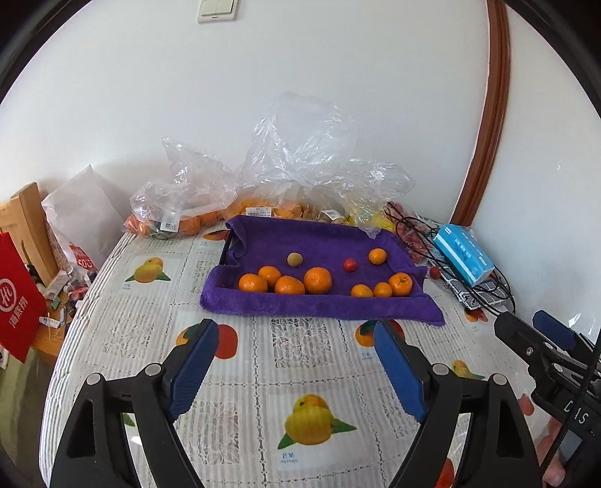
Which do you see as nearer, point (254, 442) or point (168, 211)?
point (254, 442)

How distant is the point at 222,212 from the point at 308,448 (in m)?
0.444

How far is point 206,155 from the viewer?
325 millimetres

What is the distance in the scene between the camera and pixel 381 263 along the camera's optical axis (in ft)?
1.456

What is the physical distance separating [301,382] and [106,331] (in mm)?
282

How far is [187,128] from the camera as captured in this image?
0.429 meters

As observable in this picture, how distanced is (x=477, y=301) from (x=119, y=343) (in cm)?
62.7

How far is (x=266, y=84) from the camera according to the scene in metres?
0.394

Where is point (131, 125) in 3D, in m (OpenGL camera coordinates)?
(-0.406, 0.330, -0.384)

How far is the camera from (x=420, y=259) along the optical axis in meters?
0.463

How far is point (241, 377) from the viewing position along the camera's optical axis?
24.0 cm

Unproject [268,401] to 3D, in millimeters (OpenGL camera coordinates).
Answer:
(-31, -156, -221)

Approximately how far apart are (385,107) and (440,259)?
15.43 inches

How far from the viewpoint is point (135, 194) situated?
34.9 cm

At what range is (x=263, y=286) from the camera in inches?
12.43

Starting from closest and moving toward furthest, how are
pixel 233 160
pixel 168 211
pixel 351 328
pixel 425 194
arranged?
pixel 351 328 < pixel 168 211 < pixel 233 160 < pixel 425 194

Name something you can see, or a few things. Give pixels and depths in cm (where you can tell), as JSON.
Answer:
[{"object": "round tan-brown fruit", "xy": [295, 260], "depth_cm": 39.3}, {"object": "small red fruit", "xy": [349, 265], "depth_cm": 40.4}, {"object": "red paper bag", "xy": [16, 296]}, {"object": "lone small orange fruit", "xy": [376, 256], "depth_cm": 42.6}, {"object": "purple terry towel", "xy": [311, 305], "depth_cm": 30.9}]

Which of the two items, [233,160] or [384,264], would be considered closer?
[384,264]
